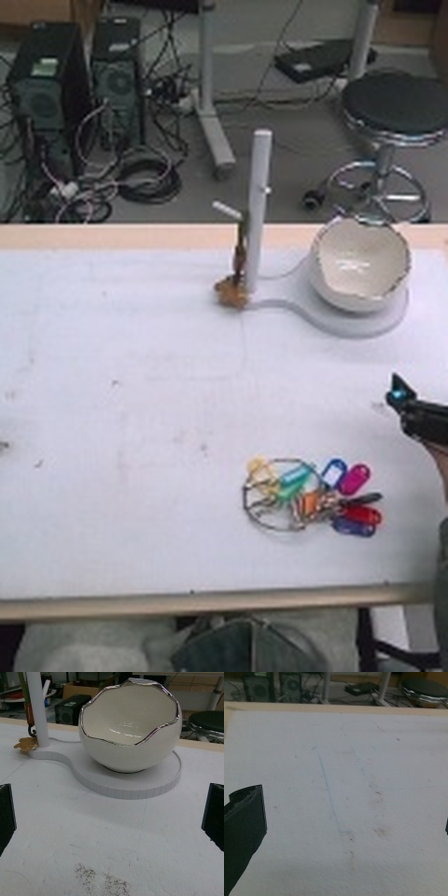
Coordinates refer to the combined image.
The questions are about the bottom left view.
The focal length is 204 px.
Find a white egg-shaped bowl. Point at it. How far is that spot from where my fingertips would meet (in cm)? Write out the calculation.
Where the fingertips would meet: pixel (102, 795), depth ≈ 11.2 cm
White egg-shaped bowl: pixel (132, 723), depth ≈ 31.1 cm
Ahead = object depth - fingertip depth = 31.1 - 11.2 = 19.9 cm
Right of the fingertips ≈ 6.1 cm
Down from the fingertips ≈ -9.8 cm
Straight-line distance = sqrt(ahead^2 + right^2 + down^2) = sqrt(19.9^2 + 6.1^2 + (-9.8)^2) = 23.0 cm
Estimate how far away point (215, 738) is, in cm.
91.2
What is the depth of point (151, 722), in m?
0.29
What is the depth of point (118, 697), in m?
0.30
